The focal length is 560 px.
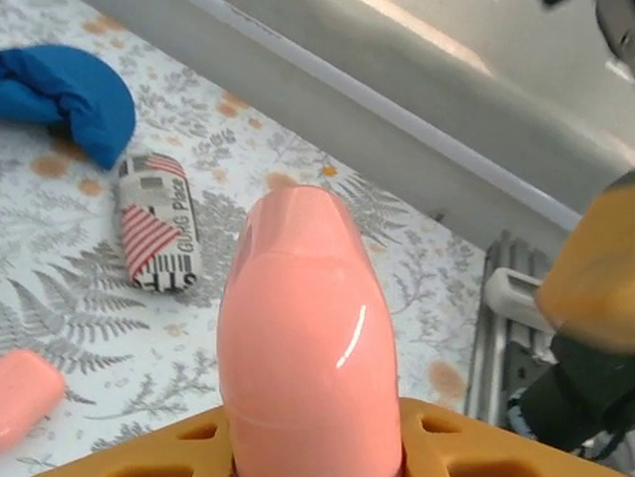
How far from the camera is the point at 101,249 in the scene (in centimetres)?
44.1

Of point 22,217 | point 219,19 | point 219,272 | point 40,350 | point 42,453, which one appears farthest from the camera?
point 219,19

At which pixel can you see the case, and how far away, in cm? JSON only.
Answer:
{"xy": [308, 363], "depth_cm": 6.0}

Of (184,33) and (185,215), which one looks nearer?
(185,215)

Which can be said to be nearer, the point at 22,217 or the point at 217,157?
the point at 22,217

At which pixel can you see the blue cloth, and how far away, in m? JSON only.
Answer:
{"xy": [37, 93], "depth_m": 0.485}

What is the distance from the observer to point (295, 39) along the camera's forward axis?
78.2 centimetres

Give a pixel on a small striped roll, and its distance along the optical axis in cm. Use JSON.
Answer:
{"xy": [153, 224], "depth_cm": 44.7}

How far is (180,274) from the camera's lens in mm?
422

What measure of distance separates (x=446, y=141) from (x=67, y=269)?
54.6 centimetres

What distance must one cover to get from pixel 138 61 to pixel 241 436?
2.264 feet

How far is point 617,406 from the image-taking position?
41.9cm

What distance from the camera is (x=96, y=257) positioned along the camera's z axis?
0.434 meters

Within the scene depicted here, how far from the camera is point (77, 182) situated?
481 millimetres

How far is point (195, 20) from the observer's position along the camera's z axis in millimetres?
809

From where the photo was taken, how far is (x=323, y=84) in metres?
0.802

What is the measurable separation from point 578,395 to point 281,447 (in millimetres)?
450

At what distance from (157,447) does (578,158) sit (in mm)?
783

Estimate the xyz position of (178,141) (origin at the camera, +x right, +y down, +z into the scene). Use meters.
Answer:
(-0.149, -0.104, 0.595)

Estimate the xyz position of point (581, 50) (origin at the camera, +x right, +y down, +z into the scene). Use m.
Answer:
(0.326, -0.232, 0.685)
